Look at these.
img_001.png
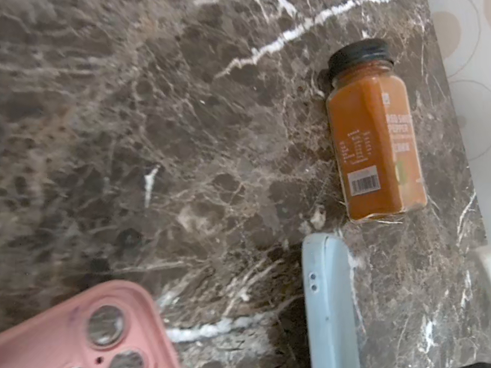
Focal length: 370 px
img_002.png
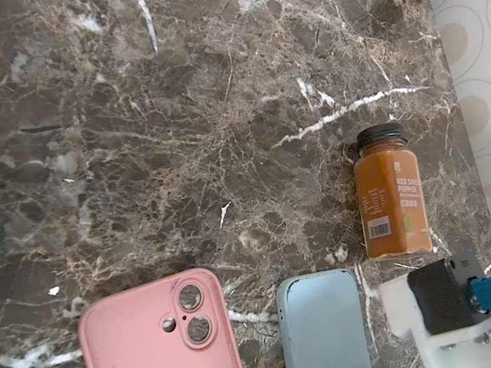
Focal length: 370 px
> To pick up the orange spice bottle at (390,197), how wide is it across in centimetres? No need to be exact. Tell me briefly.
Roughly 5 centimeters.
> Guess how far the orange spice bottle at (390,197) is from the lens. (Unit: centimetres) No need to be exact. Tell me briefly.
It's 30 centimeters away.
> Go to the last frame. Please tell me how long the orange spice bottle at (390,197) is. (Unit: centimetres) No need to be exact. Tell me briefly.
Maybe 10 centimeters.
